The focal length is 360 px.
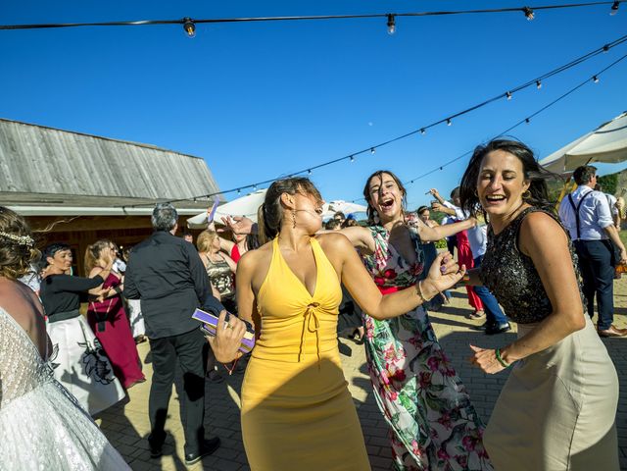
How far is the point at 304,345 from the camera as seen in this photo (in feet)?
6.11

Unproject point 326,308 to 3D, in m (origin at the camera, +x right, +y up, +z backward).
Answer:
(0.07, -0.38, -1.90)

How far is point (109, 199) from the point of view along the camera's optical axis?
10.7m

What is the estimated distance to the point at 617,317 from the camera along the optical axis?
6.05 m

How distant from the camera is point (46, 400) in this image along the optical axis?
6.07 ft

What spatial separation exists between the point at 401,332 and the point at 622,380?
3.09m

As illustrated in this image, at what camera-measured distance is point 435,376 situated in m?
2.60

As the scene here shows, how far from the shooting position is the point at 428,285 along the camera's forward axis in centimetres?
195

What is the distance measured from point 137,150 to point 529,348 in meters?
14.7

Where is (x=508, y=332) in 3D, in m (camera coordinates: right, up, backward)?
(3.21, -1.58, -5.94)

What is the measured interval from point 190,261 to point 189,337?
74cm

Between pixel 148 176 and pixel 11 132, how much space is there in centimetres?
395

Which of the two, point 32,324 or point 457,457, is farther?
point 457,457

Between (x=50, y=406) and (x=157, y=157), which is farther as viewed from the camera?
(x=157, y=157)

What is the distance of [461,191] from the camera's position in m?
2.44

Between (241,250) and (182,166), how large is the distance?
10481mm

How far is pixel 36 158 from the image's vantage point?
35.1 ft

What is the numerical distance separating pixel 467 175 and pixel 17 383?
2.75 meters

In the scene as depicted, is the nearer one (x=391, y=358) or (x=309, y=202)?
(x=309, y=202)

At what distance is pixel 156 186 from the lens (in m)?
13.1

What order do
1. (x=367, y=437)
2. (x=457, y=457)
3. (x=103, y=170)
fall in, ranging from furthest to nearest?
(x=103, y=170) > (x=367, y=437) > (x=457, y=457)

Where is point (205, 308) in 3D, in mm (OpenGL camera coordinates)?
(-1088, -734, -3637)

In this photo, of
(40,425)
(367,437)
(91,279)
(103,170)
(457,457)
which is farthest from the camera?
(103,170)
